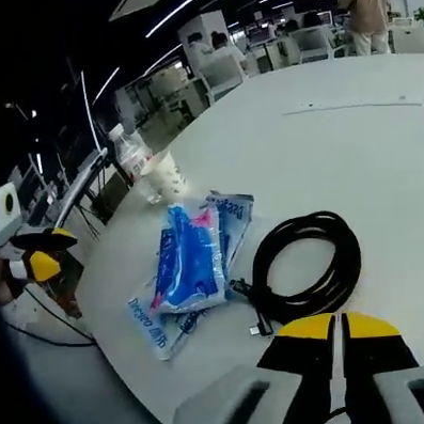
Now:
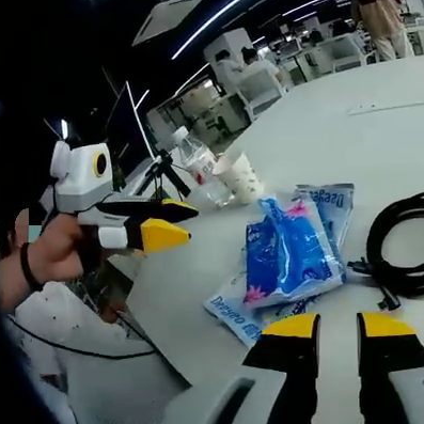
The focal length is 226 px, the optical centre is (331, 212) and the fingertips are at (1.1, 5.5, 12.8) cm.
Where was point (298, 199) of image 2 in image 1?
[205, 207]
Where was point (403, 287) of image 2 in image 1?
[280, 314]
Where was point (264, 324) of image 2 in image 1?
[168, 329]
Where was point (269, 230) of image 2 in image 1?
[177, 237]
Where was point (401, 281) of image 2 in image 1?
[280, 307]
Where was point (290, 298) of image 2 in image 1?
[177, 309]
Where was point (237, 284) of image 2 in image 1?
[149, 288]
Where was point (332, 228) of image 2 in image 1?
[228, 241]
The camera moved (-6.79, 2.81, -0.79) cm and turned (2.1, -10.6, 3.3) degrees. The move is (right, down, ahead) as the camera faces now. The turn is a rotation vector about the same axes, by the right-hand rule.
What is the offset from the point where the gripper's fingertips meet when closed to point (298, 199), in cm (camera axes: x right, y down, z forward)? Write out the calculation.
In image 1: (205, 207)
Lens distortion: too large to triangulate
Estimated depth ≈ 29.9 cm
Right of the camera = (x - centre x) · depth / focal length = (298 - 331) · 29.9 / 226 = -4.4 cm
Down from the camera = (y - centre y) · depth / focal length = (199 - 212) · 29.9 / 226 = -1.7 cm
From the fingertips = (right, down, depth) - fingertips = (-4.4, -1.7, 29.9) - (1.1, 5.5, 12.8) = (-5.5, -7.2, 17.1) cm
Between the fingers? no
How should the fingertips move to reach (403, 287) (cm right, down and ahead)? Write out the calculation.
In image 1: (280, 314)
Lens distortion: too large to triangulate
Estimated depth ≈ 17.4 cm
Right of the camera ≈ 5.9 cm
Down from the camera ≈ 6.3 cm
From the fingertips = (right, down, depth) - fingertips = (5.9, 6.3, 17.4) - (1.1, 5.5, 12.8) = (4.8, 0.8, 4.6) cm
Between the fingers? no
